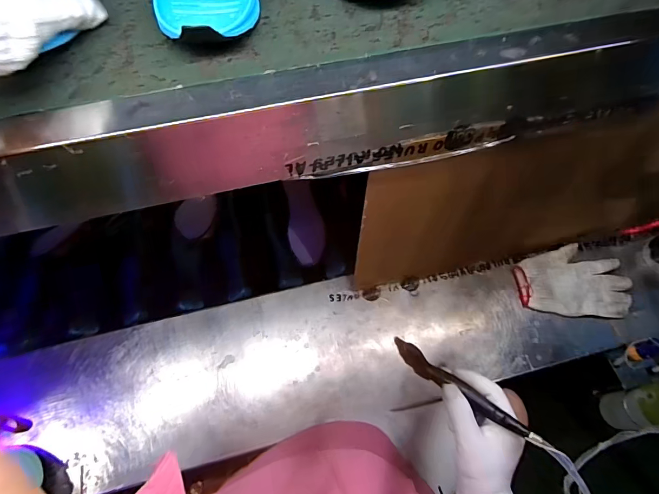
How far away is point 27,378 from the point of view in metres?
0.594

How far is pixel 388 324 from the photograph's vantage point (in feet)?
2.109

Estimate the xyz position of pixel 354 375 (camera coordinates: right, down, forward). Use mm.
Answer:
(41, 209, 605)

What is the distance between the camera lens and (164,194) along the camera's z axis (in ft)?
2.508

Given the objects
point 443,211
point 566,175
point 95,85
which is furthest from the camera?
point 443,211

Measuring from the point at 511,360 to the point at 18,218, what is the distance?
891 mm

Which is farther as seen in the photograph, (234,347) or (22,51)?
(234,347)

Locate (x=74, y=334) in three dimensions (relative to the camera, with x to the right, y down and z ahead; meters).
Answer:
(-0.452, 0.155, 0.661)

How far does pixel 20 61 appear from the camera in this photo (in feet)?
0.903

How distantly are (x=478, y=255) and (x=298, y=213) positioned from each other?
351 mm

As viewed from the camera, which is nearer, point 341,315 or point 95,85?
point 95,85

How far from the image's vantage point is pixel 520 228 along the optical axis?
64.3 cm

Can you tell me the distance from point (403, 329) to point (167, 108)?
1.631 ft

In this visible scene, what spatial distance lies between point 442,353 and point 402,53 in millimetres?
473

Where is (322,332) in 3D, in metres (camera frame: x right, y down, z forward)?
(-0.012, 0.145, 0.635)

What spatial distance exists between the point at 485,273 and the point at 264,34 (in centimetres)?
54.5

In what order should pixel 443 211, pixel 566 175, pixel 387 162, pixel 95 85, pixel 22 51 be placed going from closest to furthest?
1. pixel 22 51
2. pixel 95 85
3. pixel 387 162
4. pixel 566 175
5. pixel 443 211

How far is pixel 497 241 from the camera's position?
668 mm

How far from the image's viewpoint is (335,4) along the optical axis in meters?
0.372

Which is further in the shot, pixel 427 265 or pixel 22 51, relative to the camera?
pixel 427 265

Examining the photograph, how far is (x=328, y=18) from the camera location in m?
0.361

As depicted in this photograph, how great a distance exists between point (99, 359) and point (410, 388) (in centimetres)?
50.4

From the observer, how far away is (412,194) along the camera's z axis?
678mm
